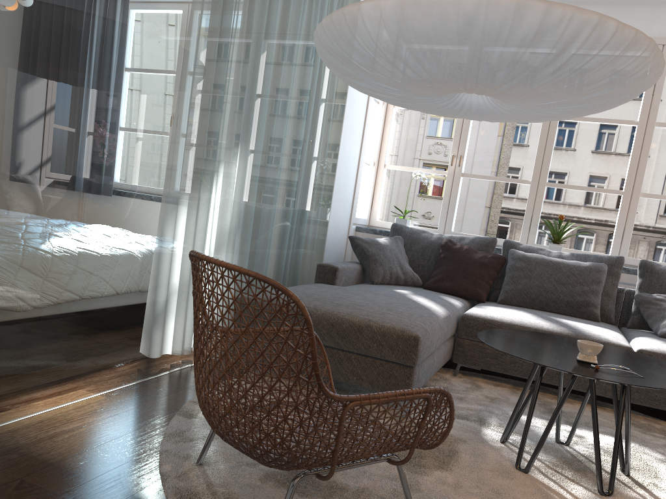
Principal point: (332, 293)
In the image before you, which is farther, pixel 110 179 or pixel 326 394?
pixel 110 179

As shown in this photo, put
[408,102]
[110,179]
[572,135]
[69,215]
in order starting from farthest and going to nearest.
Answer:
[572,135] → [408,102] → [110,179] → [69,215]

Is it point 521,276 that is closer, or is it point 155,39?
point 155,39

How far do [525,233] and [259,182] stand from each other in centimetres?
247

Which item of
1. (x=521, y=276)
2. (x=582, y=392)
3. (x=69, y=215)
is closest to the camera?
(x=69, y=215)

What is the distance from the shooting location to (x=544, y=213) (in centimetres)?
5674

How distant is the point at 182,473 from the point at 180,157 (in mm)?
1437

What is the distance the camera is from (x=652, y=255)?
168 feet

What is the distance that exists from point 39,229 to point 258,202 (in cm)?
150

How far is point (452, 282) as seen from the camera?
13.4 feet

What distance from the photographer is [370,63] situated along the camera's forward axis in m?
2.30

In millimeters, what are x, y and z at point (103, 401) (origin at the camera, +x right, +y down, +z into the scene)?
(-923, 440, 2315)

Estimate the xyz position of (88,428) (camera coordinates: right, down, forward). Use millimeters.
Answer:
(-872, 484, 2047)

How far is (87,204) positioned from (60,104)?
1.19 ft

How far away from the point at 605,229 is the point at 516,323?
56028mm

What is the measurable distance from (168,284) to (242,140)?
0.90 meters

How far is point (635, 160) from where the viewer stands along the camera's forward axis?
4.40 metres

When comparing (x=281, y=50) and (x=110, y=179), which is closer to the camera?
(x=110, y=179)

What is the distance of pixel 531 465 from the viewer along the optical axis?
2.18 metres

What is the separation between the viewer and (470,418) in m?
2.75

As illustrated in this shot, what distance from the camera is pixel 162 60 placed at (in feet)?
7.78

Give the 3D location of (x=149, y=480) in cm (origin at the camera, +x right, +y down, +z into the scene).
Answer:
(-56, 57, 175)

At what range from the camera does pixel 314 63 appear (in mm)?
3644
